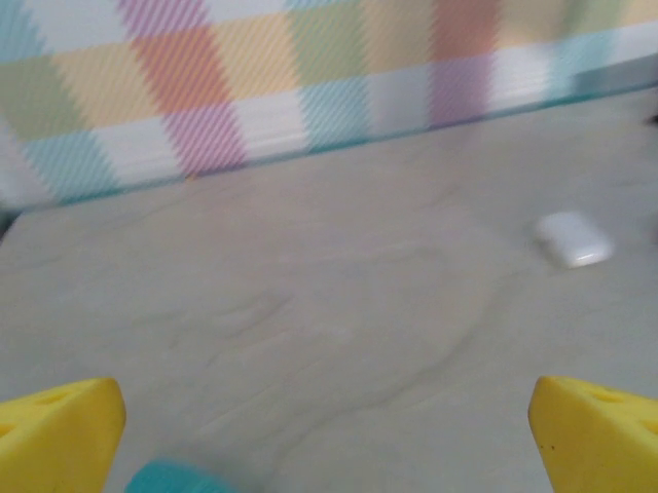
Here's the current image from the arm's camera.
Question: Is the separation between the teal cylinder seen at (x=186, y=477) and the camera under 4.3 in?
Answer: nope

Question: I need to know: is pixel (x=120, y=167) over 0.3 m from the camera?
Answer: yep

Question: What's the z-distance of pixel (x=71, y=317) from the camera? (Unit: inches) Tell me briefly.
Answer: From where the picture was taken, pixel (x=71, y=317) is about 14.7 in away.

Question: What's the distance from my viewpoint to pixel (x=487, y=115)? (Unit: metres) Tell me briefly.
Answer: From where the picture was taken, pixel (x=487, y=115) is about 0.586 m away.

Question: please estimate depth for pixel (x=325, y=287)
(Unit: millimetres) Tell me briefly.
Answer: The z-distance from the camera to pixel (x=325, y=287) is 364 mm.

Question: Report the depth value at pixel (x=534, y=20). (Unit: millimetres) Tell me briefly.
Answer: Pixel (x=534, y=20) sits 512 mm from the camera.

